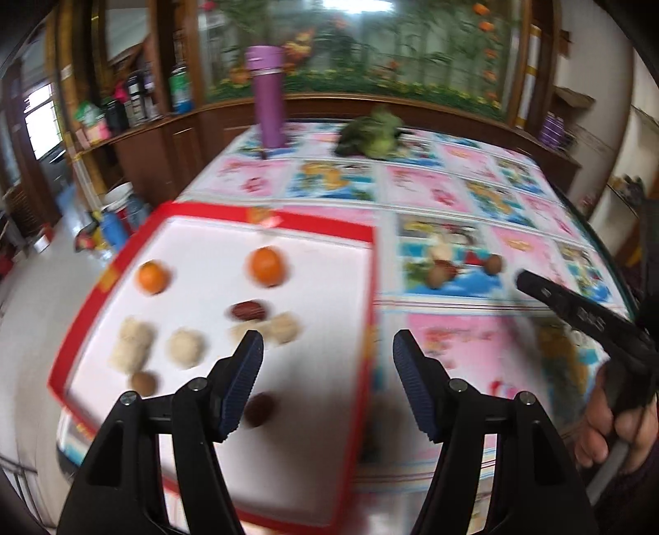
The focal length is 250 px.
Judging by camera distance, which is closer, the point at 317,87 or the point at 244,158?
the point at 244,158

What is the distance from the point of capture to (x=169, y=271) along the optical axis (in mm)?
224

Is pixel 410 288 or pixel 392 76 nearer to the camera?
pixel 410 288

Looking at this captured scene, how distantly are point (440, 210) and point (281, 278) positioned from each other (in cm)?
24.1

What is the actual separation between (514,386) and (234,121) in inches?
57.75

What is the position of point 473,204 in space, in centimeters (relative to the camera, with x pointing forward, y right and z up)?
(33.7, 22.9, 10.4)

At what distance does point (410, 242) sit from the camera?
0.275 metres

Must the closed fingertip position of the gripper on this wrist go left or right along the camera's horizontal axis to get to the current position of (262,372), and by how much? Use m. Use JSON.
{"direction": "left", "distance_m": 0.046}

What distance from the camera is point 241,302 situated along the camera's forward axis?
0.193m

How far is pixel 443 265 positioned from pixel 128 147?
1.660 metres

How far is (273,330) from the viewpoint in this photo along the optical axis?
0.178 meters

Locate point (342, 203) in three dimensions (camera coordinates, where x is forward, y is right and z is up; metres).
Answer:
(0.322, 0.020, 0.089)

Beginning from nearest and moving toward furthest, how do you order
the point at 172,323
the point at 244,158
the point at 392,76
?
the point at 172,323 < the point at 244,158 < the point at 392,76

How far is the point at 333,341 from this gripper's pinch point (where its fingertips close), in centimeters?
6.3

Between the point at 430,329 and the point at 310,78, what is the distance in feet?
4.378

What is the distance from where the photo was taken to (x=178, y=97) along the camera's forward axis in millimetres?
946

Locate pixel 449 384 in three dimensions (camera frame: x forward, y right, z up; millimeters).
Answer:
(73, 42, -38)

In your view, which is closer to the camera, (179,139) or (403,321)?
(403,321)

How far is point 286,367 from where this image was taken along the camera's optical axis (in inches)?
6.79

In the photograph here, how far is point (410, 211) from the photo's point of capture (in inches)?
12.41

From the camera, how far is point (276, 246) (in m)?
0.257

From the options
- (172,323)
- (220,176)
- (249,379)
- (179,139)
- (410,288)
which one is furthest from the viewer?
(179,139)

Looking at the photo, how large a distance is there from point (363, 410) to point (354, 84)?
1.379 m

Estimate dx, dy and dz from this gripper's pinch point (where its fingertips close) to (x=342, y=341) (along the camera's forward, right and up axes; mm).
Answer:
(59, 13, -19)

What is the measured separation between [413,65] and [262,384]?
1.466 meters

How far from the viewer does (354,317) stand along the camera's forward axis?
20.6cm

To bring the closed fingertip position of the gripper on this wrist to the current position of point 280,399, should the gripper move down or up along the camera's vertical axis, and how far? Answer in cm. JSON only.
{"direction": "down", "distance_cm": 5.3}
